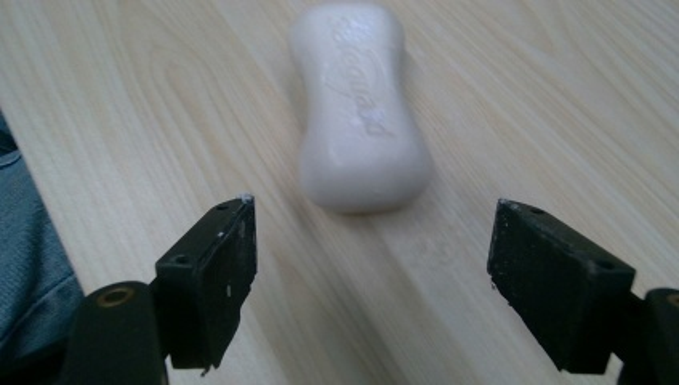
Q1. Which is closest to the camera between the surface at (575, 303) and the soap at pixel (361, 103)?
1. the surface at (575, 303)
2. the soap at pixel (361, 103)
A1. 1

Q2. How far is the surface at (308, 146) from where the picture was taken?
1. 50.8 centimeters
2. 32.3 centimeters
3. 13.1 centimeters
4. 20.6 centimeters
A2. 3

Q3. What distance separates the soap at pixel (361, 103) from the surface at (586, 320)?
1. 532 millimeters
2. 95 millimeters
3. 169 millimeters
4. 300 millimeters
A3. 2

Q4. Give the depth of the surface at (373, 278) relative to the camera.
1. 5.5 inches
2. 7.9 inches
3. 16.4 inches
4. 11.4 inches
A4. 1

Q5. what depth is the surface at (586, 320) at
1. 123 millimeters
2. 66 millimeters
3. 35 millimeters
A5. 2

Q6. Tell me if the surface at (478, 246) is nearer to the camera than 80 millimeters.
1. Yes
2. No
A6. 2

